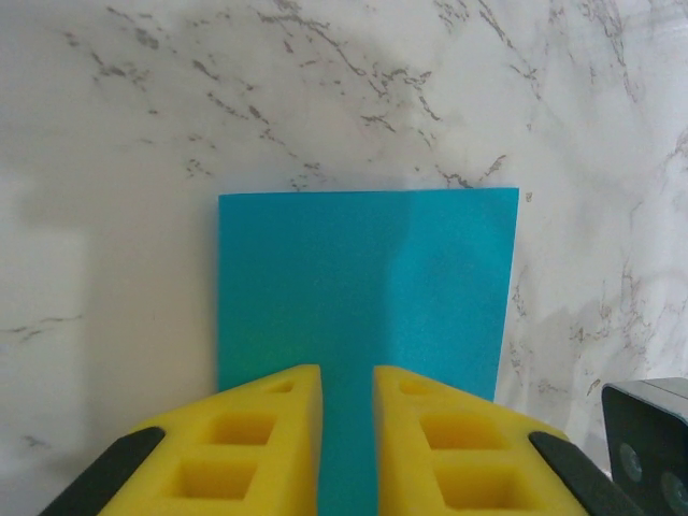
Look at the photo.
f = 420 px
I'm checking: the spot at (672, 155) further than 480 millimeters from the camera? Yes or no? No.
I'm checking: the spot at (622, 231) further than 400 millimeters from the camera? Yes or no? No.
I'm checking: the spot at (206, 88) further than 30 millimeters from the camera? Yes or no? Yes.
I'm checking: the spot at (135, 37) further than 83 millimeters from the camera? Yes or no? No.
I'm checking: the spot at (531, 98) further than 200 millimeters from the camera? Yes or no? No.
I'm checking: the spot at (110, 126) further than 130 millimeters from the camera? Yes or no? No.
